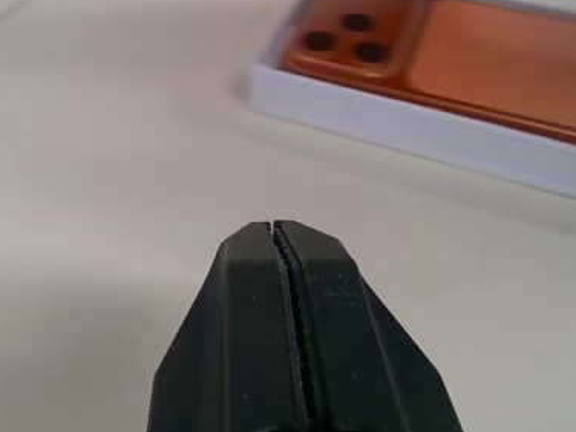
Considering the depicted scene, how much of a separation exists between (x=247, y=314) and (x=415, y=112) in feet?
0.499

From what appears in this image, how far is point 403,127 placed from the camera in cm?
21.1

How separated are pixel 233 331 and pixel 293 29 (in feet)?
0.617

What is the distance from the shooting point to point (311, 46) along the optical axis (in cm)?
22.4

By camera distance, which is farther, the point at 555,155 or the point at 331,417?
the point at 555,155

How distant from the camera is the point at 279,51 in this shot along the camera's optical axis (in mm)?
228

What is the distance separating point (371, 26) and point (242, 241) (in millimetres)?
174

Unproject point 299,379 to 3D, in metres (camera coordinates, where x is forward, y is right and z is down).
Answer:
(0.064, 0.001, 0.017)

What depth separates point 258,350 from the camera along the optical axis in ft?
0.214

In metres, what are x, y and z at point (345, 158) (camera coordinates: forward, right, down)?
(0.213, 0.019, -0.020)

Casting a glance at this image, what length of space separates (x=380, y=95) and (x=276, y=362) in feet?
0.514

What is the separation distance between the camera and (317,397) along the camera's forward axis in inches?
2.43

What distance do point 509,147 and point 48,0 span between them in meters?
0.211

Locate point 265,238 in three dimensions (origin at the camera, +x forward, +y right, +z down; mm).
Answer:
(86, -3, 3)

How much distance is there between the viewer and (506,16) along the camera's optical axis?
246 mm

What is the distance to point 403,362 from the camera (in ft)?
0.225

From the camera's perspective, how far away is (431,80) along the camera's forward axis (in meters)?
0.216

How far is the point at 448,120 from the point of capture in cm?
20.4
